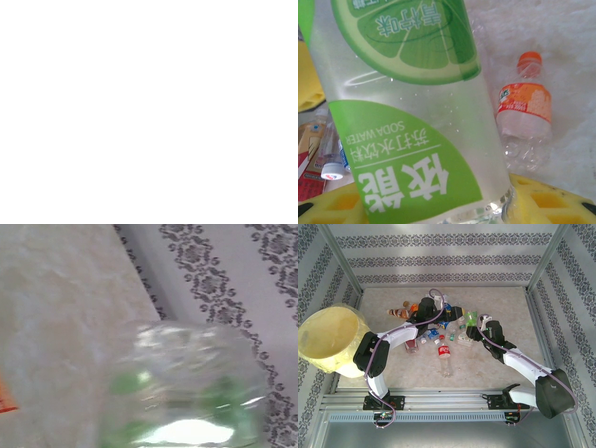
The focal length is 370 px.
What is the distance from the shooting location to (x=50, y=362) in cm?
37.8

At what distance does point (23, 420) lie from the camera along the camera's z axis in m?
0.323

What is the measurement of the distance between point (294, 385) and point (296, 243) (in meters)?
0.227

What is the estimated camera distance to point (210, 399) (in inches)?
4.77

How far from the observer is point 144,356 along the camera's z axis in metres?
0.131

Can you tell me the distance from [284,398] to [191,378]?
0.541 metres

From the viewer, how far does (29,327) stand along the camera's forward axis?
0.376m

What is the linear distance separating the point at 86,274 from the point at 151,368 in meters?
0.386

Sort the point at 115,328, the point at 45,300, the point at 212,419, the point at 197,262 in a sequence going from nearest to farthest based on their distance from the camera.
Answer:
the point at 212,419 < the point at 45,300 < the point at 115,328 < the point at 197,262

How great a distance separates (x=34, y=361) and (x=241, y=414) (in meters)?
0.277

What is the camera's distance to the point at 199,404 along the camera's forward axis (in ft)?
0.395

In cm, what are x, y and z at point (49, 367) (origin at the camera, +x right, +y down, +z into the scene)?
(-9.8, 3.2, 37.3)

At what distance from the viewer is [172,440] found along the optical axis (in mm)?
119

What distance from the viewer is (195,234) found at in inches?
24.96

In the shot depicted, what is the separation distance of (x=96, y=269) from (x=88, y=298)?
0.061 metres

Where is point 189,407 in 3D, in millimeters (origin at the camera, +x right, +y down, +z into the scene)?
(13, 23, 120)

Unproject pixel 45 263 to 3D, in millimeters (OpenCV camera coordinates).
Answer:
(-118, -83, 439)

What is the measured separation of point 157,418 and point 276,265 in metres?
0.521

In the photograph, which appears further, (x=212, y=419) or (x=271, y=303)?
(x=271, y=303)

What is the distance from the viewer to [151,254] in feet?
2.222

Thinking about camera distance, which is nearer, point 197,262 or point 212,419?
point 212,419

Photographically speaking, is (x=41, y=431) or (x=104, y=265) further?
(x=104, y=265)

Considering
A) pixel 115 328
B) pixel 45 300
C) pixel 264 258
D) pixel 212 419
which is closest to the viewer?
pixel 212 419
